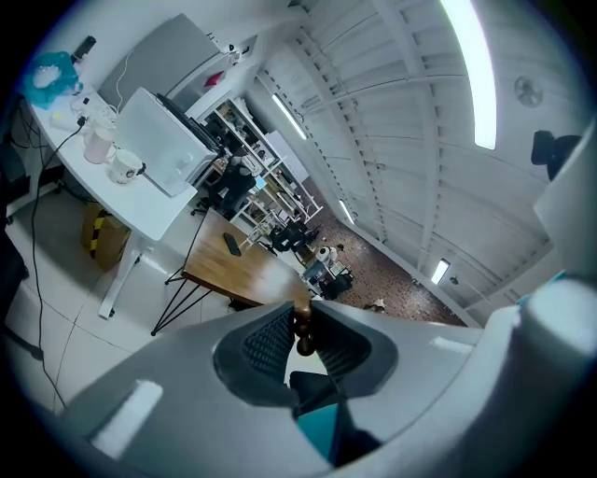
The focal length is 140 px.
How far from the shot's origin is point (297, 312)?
101 millimetres
